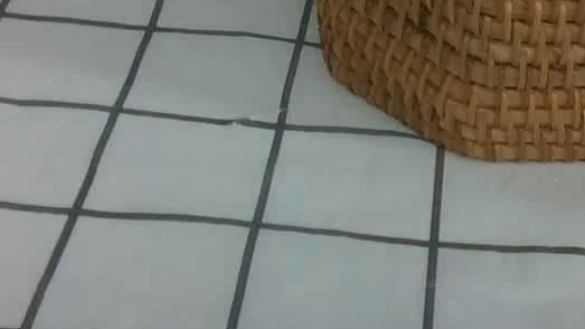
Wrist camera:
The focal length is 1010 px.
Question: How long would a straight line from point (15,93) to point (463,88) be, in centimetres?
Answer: ~13.6 centimetres

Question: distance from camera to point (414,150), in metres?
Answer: ~0.296 metres

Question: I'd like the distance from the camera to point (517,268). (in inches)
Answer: ~10.4 inches

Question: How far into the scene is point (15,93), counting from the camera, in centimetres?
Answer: ~31.6 centimetres

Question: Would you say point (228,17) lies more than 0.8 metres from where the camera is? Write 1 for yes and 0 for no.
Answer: 0

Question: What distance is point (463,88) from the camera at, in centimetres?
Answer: ~27.4 centimetres

